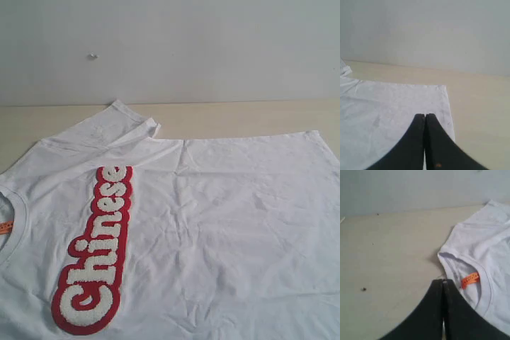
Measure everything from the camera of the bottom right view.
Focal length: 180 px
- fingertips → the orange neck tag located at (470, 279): 24.3 cm
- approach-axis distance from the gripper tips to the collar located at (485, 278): 21.2 cm
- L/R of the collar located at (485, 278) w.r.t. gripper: right
